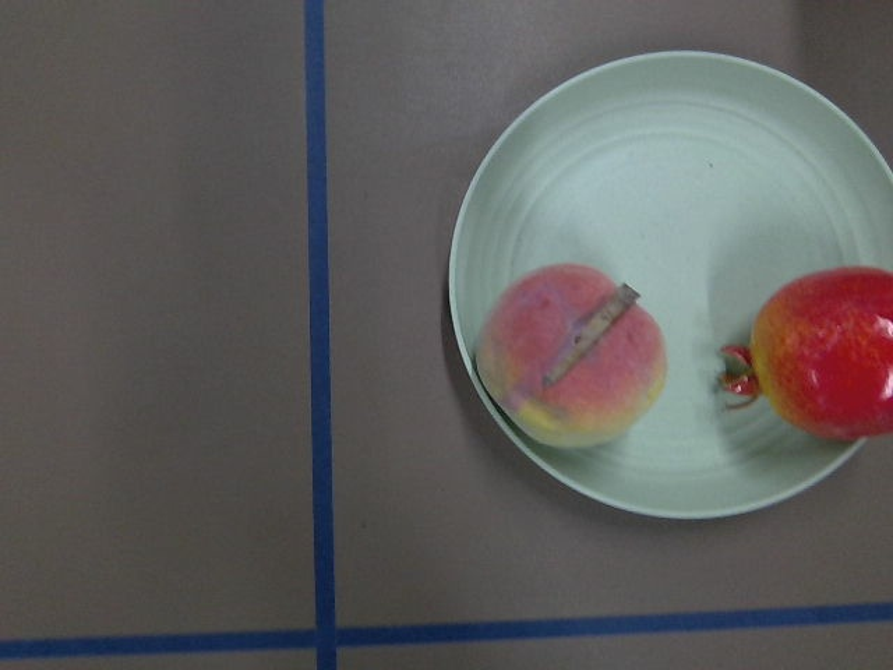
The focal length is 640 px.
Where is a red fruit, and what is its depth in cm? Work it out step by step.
Location: (819, 355)
Opposite edges: (807, 275), (807, 430)
Size in the image = 430 − 275 = 155 px
Physical size ≈ 7.1 cm
Distance = focal length × physical size / size in the image = 640 × 7.1 / 155 = 29.3 cm
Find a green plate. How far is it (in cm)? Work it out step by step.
Location: (695, 175)
Opposite edges: (626, 509), (708, 54)
Size in the image = √((708 − 626)² + (509 − 54)²) = 462 px
Physical size ≈ 22.5 cm
Distance = focal length × physical size / size in the image = 640 × 22.5 / 462 = 31.2 cm
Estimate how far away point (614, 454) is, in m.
0.321
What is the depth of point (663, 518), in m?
0.334
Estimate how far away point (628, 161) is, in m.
0.333
